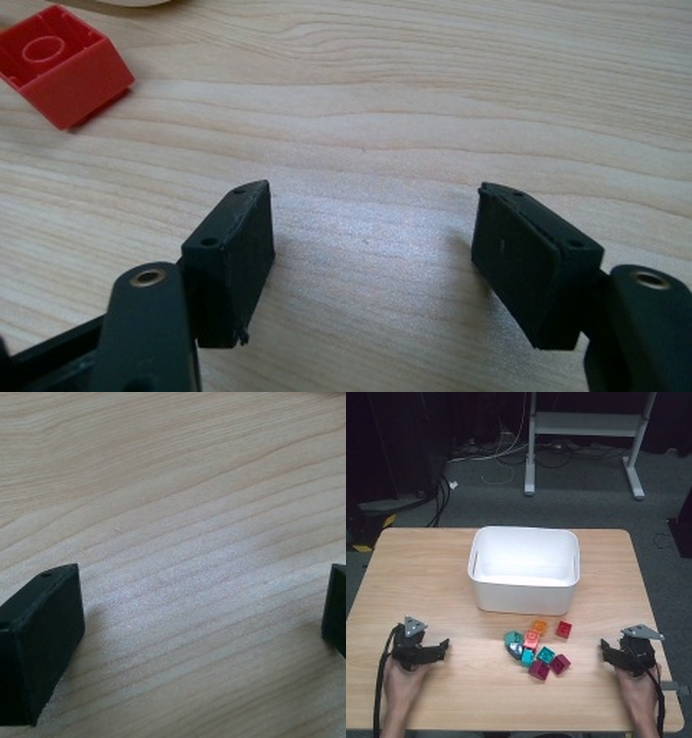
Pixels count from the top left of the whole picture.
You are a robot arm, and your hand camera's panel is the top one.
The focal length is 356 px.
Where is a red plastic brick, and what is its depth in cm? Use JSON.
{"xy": [63, 65], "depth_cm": 11.0}
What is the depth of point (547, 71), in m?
0.145
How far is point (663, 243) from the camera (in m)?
0.109
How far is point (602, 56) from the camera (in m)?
0.150
